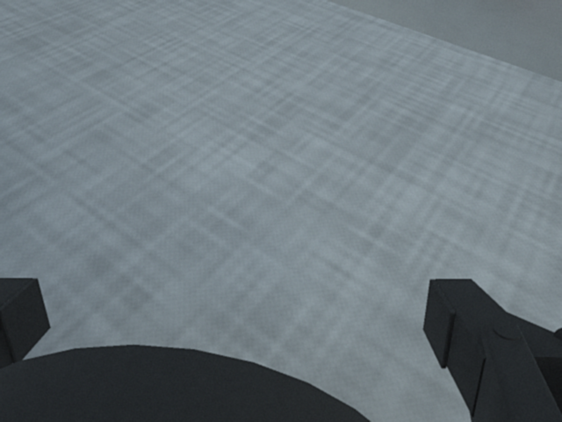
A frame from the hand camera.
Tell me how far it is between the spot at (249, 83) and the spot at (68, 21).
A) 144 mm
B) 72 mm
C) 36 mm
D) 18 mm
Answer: A) 144 mm
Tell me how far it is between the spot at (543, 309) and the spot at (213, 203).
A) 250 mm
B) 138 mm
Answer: B) 138 mm
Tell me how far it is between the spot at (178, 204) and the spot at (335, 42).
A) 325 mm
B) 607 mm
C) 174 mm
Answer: C) 174 mm
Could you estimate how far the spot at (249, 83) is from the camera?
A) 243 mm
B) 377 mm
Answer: A) 243 mm
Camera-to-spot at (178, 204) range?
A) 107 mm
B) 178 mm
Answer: B) 178 mm
